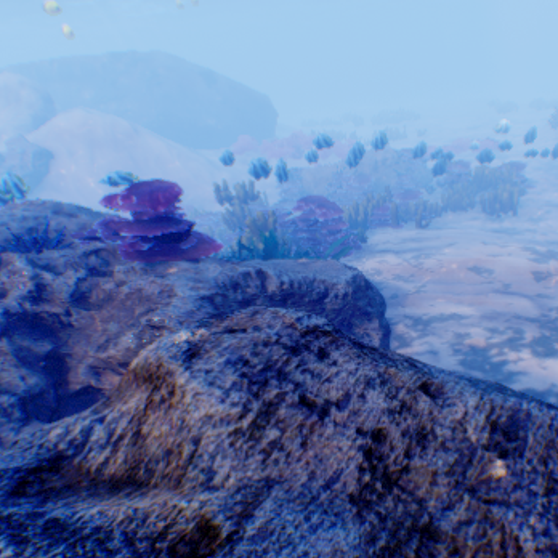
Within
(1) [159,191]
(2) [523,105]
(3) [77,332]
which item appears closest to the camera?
(3) [77,332]

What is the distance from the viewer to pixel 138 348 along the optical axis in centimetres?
416

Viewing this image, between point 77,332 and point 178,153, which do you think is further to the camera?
point 178,153

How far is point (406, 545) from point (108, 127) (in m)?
23.5

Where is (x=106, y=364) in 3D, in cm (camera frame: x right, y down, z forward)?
(-145, 76, 463)

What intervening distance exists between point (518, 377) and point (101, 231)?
4745 millimetres

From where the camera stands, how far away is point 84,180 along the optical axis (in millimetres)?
21766

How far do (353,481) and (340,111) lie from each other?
207ft

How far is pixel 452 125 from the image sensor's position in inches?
1388

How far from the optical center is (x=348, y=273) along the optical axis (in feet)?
18.9

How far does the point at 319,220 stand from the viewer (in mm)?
10476

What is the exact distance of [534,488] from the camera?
156cm

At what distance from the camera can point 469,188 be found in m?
17.5

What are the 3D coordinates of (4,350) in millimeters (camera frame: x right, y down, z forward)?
(-2168, 600, 4456)

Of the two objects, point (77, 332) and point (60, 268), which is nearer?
point (77, 332)

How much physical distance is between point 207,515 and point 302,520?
278mm

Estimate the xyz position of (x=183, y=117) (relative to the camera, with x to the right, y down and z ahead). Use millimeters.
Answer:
(-5301, -9282, 32051)

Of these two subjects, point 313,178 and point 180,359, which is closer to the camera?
point 180,359

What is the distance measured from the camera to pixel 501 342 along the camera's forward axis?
560cm

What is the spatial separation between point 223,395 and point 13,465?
2.27 feet

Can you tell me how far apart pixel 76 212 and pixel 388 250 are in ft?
17.8

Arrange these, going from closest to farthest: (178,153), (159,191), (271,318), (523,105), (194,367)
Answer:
1. (194,367)
2. (271,318)
3. (159,191)
4. (178,153)
5. (523,105)

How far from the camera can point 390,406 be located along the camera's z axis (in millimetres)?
1835
